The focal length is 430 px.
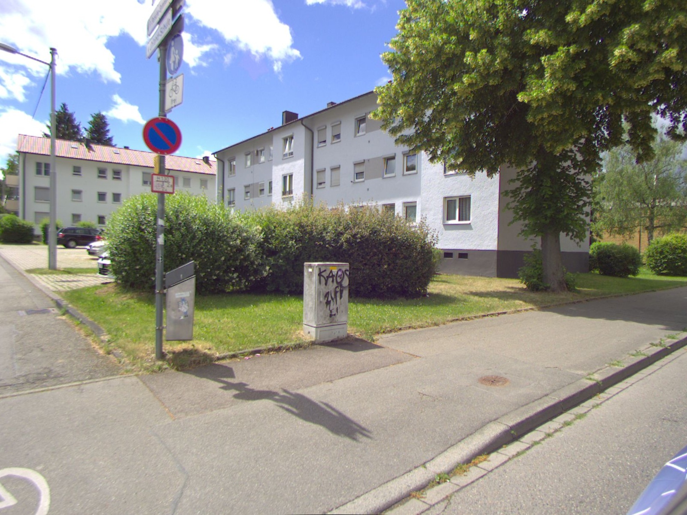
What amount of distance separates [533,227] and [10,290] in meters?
13.7

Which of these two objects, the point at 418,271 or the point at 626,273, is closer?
the point at 418,271

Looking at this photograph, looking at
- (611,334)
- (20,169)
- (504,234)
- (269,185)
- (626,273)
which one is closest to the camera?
(611,334)

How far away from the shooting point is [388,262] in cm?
991

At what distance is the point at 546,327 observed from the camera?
25.5ft

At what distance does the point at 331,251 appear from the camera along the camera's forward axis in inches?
390

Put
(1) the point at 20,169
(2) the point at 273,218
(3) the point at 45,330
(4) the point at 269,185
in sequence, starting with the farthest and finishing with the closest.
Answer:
(1) the point at 20,169, (4) the point at 269,185, (2) the point at 273,218, (3) the point at 45,330

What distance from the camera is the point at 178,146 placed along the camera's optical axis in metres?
4.78

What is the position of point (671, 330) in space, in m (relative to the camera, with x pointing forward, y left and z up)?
(8.12, -6.17, -1.32)

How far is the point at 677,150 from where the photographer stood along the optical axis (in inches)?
1461

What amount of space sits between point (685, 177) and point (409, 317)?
45.5 m

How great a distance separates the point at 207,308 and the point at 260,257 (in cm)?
260

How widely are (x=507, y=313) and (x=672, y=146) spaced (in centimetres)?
3757

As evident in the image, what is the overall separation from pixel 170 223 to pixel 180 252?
56 cm

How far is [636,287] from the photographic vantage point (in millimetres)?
16377

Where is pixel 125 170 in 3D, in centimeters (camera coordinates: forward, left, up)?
(4959, 2559, 983)

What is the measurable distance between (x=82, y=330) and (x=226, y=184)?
3444 centimetres

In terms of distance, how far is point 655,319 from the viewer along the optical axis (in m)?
9.51

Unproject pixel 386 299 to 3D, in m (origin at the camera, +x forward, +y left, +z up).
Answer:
(10.22, -1.03, -0.96)

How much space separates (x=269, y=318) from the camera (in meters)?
6.89

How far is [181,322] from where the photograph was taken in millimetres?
6265

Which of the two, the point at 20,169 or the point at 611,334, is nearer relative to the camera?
the point at 611,334

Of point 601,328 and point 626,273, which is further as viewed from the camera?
point 626,273
